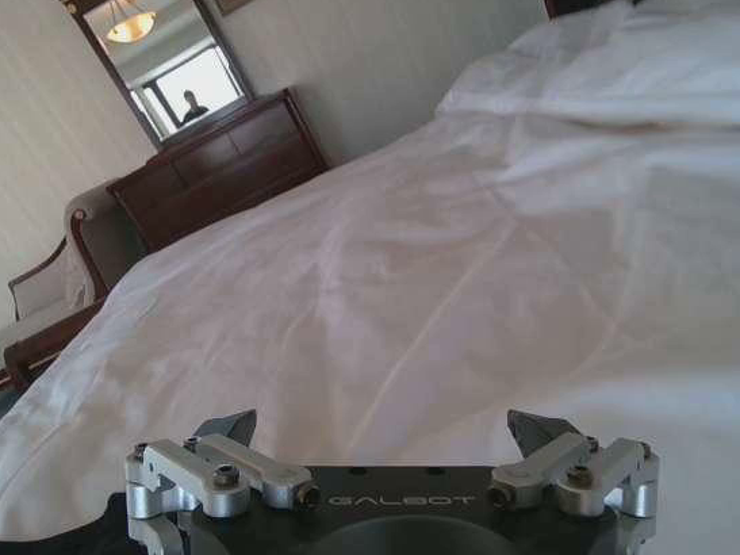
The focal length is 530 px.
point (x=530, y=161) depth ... 2.3 ft
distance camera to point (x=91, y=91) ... 10.5 ft
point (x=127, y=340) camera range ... 2.9 ft
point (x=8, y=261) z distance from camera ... 11.6 ft
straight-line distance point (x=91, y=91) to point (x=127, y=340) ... 9.6 ft
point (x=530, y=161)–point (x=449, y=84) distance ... 9.2 ft
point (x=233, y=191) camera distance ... 9.8 ft
